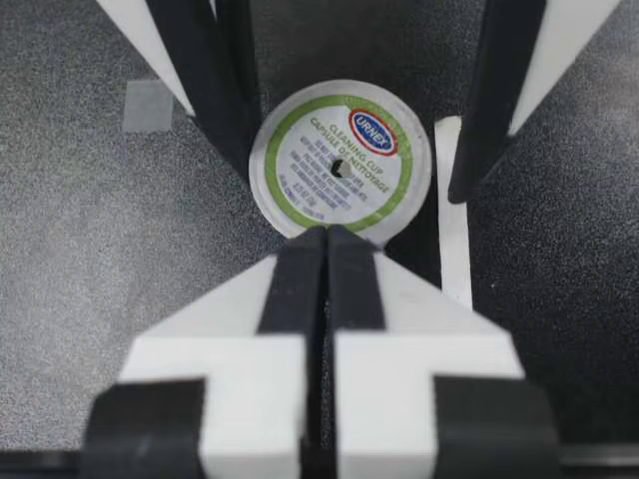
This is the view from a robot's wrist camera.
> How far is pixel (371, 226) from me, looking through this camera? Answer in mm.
about 141 millimeters
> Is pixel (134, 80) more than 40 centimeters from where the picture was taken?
nope
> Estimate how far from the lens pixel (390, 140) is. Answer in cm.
about 14.4 centimeters
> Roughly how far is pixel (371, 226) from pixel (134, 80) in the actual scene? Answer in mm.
about 134 millimeters
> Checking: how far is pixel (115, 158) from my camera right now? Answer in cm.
about 22.5 centimeters
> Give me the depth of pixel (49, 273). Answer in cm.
about 21.6 centimeters
